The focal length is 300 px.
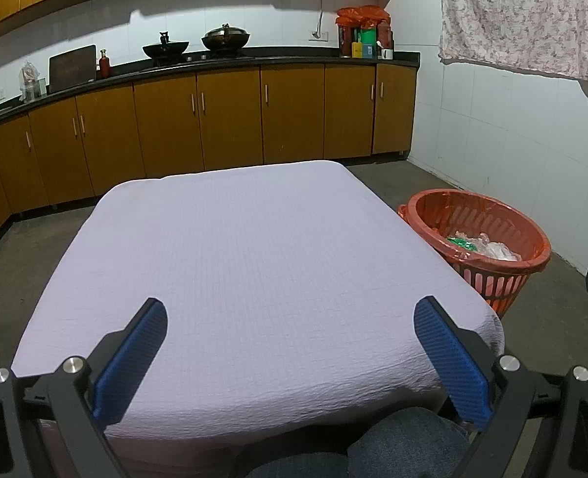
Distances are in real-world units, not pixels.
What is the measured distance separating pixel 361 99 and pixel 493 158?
94.6cm

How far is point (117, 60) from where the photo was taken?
1632 mm

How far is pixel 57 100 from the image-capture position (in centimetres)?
122.4

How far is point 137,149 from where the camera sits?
1.566m

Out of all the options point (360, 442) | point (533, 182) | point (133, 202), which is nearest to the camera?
point (360, 442)

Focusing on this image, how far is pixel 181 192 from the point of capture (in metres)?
0.566

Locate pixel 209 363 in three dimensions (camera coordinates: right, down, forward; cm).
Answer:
(-7.5, 11.3, 24.9)

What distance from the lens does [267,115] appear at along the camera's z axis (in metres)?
1.720

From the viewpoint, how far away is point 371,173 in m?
1.994

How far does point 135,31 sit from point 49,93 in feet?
2.667

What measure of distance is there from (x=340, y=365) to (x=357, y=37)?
2436mm

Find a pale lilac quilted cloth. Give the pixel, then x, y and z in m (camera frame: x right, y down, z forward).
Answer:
(244,270), at (-0.060, 0.038, 0.363)

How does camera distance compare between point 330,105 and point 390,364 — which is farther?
point 330,105

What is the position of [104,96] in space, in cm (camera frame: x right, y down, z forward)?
(-109.3, -79.8, 133.5)

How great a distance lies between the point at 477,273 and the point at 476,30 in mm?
1707

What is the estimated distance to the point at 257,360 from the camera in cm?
25.4

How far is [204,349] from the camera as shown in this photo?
0.261 m

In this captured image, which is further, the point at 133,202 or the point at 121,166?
the point at 121,166
